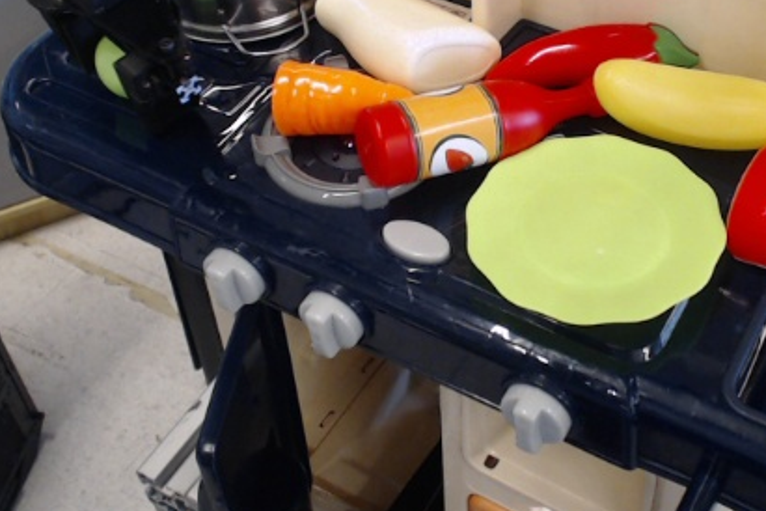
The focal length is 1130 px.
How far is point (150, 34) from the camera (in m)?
0.44
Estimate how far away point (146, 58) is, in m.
0.45
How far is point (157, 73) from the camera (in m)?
0.46
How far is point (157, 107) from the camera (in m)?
0.47
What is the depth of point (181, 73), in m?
0.45
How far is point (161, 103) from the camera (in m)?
0.48
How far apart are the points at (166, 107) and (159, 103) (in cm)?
2.0
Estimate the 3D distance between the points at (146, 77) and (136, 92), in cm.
1.4
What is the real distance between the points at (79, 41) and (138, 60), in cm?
6.6
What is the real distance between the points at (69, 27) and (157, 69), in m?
0.07
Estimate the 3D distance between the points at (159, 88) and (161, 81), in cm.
0.4
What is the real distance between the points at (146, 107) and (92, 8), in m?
0.05
